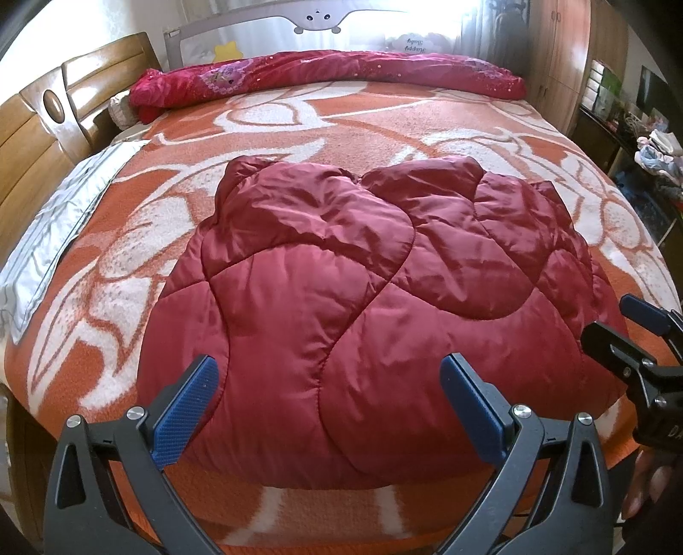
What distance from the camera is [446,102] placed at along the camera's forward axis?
65.0 centimetres

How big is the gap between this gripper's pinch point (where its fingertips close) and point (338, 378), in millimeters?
23

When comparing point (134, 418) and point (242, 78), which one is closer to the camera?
point (134, 418)

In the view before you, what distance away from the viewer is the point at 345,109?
1.963ft

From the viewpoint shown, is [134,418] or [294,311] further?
[294,311]

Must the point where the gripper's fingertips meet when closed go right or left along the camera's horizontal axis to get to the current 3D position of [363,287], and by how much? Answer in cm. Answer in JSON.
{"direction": "right", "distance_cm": 2.3}

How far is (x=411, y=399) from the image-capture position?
12.7cm

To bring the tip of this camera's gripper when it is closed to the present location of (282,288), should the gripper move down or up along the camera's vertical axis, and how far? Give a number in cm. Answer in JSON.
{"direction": "up", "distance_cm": 2.9}

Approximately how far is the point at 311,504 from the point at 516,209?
0.332m

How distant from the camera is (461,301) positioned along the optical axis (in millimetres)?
157

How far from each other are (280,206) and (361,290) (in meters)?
0.109

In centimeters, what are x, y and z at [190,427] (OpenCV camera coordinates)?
(-5.1, 5.5, 7.6)

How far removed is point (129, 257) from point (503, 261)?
501 mm

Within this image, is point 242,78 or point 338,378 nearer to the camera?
point 338,378

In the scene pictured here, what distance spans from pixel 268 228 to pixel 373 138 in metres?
0.400

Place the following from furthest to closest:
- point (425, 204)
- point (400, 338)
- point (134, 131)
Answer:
point (134, 131)
point (425, 204)
point (400, 338)

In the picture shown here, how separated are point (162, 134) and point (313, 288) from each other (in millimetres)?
870

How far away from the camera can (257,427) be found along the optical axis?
128 millimetres

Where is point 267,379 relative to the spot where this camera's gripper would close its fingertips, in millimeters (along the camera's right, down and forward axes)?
(-35, 23, 11)

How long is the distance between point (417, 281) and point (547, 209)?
0.693ft

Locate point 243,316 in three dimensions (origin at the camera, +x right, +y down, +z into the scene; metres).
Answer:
(-0.057, 0.025, 0.170)

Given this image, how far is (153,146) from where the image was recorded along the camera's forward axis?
0.597 meters

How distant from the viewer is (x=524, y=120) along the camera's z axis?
2.014ft

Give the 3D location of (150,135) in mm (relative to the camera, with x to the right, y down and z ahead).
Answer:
(-629, -508, 667)

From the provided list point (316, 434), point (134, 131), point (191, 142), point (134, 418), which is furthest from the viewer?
point (134, 131)

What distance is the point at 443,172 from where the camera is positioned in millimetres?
234

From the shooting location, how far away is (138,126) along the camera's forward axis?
0.779m
